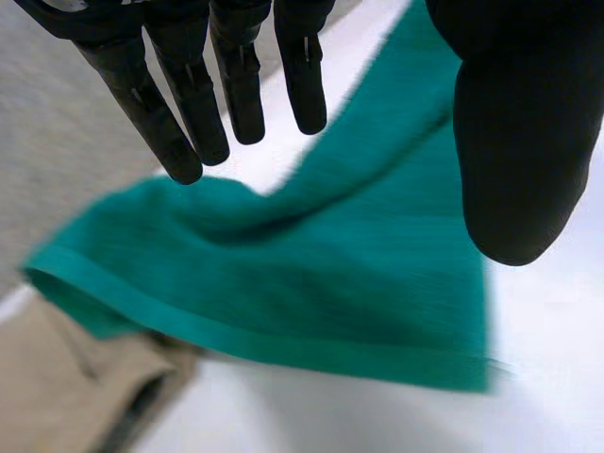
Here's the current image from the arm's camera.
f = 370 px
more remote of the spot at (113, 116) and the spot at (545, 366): The spot at (113, 116).
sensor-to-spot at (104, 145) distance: 57 centimeters.
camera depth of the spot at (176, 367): 24 centimeters.
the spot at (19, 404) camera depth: 24 centimeters.
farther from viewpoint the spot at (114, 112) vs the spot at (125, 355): The spot at (114, 112).
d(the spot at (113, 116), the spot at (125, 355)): 45 centimeters.
